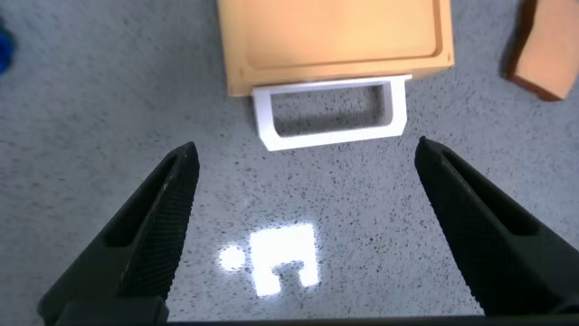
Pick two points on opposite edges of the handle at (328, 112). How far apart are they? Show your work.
Physical size: about 14.5 cm
Opposite edges: (257, 119), (405, 106)
Size in the image = sqrt((405 - 257)^2 + (119 - 106)^2) = 149 px
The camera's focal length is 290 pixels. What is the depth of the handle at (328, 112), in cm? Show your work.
Depth = focal length * physical size / size in the image = 290 * 14.5 / 149 = 28.2 cm
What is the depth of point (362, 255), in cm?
33.2
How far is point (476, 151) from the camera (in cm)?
35.0
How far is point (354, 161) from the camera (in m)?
0.32
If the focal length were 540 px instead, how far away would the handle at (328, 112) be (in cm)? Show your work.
Depth = focal length * physical size / size in the image = 540 * 14.5 / 149 = 52.6 cm
